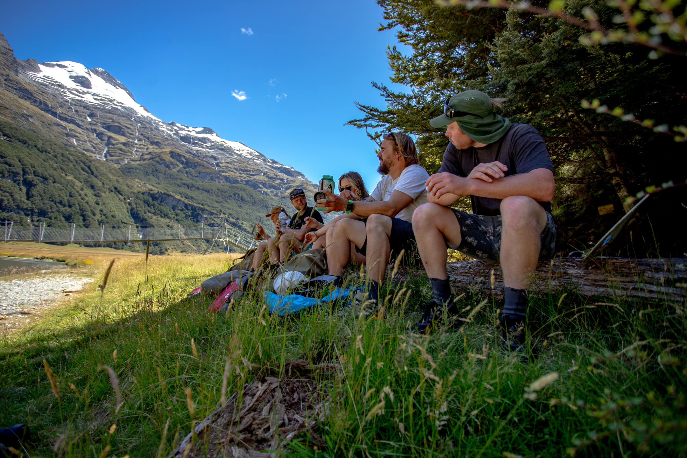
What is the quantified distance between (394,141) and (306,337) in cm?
228

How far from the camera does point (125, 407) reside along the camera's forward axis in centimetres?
159

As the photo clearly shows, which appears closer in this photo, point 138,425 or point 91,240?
point 138,425

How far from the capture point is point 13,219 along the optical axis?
78688 mm

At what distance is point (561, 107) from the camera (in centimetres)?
327

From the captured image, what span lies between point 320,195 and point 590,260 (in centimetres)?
185

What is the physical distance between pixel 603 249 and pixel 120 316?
4153 mm

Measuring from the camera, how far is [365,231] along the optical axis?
9.34ft

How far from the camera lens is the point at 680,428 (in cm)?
57

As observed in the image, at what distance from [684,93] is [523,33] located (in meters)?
2.08

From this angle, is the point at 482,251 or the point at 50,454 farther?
the point at 482,251

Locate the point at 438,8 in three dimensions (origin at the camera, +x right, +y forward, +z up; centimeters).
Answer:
(124, 432, 289)

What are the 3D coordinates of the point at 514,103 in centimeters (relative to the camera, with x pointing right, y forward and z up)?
(174, 338, 129)

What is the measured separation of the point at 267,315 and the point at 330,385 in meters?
0.62

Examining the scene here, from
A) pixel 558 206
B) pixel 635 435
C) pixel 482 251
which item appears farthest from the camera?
pixel 558 206

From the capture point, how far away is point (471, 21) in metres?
4.30

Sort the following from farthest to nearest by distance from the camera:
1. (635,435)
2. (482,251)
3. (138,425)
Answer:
(482,251) → (138,425) → (635,435)

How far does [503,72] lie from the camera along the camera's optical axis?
3287mm

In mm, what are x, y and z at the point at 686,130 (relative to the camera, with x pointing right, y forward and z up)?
(663, 641, 190)

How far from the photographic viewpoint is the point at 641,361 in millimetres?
1139

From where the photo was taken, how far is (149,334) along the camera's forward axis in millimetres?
2303

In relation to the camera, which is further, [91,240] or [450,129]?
[91,240]

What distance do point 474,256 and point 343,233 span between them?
108 cm
